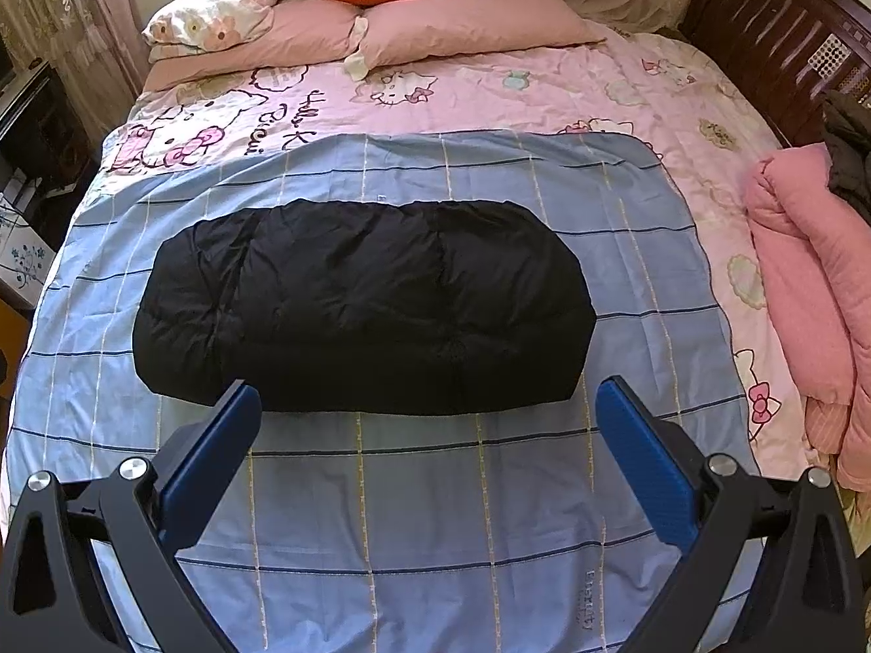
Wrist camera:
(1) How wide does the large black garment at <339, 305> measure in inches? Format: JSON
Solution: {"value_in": 10.0}
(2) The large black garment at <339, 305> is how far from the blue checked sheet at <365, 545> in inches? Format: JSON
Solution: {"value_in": 11.8}
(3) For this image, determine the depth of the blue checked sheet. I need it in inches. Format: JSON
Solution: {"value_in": 15.9}
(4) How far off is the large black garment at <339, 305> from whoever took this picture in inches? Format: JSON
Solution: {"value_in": 16.5}
